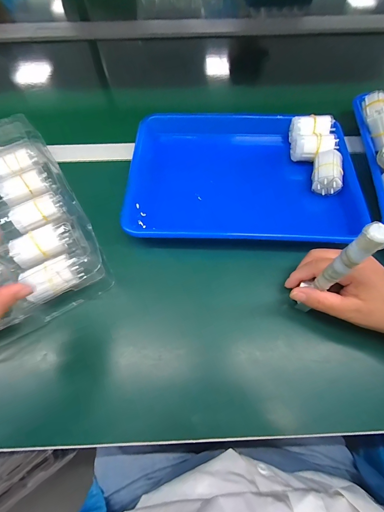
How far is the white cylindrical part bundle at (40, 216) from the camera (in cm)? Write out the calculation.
Opposite edges: (11, 223), (61, 202)
Real span ≈ 7.2 cm
Apparent span = √((61 − 11)² + (223 − 202)²) = 54 px
Focal length ≈ 250 px
Distance from the camera = focal length × real span ÷ apparent span = 250 × 7.2 ÷ 54 = 33.3 cm
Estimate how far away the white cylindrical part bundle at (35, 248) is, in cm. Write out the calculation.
Opposite edges: (11, 257), (71, 229)
Real span ≈ 8.4 cm
Apparent span = √((71 − 11)² + (257 − 229)²) = 66 px
Distance from the camera = focal length × real span ÷ apparent span = 250 × 8.4 ÷ 66 = 31.8 cm
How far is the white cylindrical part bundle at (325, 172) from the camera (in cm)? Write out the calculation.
Opposite edges: (328, 150), (327, 195)
Real span ≈ 6.7 cm
Apparent span = √((328 − 327)² + (195 − 150)²) = 45 px
Distance from the camera = focal length × real span ÷ apparent span = 250 × 6.7 ÷ 45 = 37.2 cm
